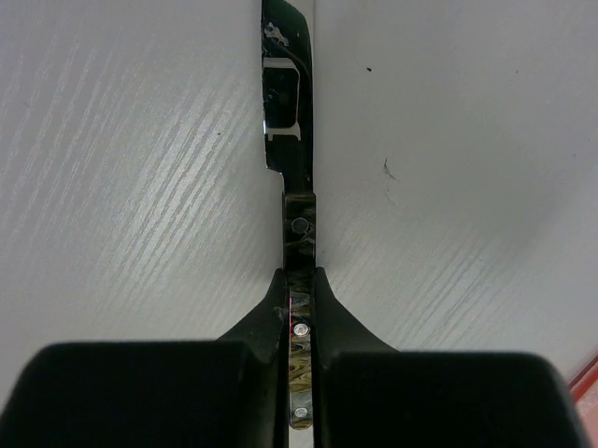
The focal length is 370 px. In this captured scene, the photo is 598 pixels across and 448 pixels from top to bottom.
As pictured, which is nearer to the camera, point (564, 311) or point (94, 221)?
point (94, 221)

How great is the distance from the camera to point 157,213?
0.139m

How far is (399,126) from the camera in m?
0.135

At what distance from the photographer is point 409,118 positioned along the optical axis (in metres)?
0.134

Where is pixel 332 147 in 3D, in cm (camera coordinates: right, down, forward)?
(1.0, -2.9, 13.5)

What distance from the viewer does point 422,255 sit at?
15.3 cm

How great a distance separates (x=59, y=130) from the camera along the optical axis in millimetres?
126

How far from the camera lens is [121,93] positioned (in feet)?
0.407

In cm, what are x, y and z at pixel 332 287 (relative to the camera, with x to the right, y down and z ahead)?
(1.2, 2.6, 15.5)

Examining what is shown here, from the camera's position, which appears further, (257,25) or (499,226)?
(499,226)

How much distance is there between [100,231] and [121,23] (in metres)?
0.074

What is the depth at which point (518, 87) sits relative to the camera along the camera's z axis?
13.3 cm

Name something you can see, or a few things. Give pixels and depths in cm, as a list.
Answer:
- utensil (292, 140): 12.8 cm

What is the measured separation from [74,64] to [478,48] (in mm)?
138

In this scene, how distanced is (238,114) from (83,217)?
0.232 ft

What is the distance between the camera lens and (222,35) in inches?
4.74

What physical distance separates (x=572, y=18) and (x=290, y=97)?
0.337 ft

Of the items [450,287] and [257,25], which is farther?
[450,287]
